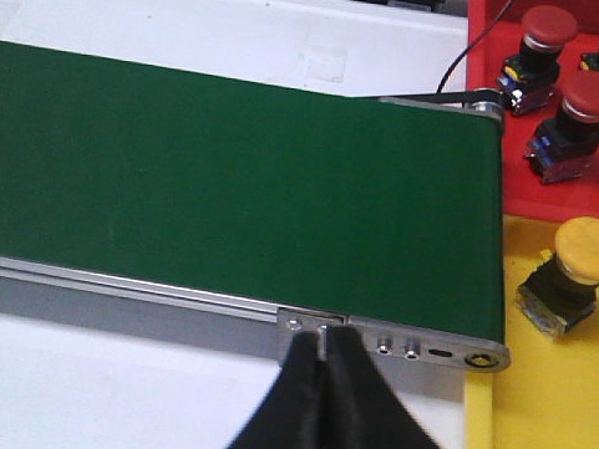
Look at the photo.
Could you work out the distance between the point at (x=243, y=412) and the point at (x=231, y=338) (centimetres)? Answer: 4.4 cm
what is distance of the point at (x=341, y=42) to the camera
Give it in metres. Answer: 0.517 m
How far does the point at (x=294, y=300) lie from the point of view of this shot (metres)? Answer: 0.299 m
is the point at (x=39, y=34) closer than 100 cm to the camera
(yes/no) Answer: yes
